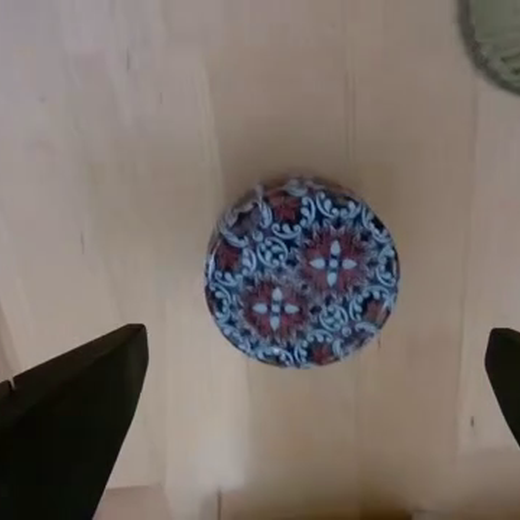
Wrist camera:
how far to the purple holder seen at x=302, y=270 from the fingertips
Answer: Something like 1.5 inches.
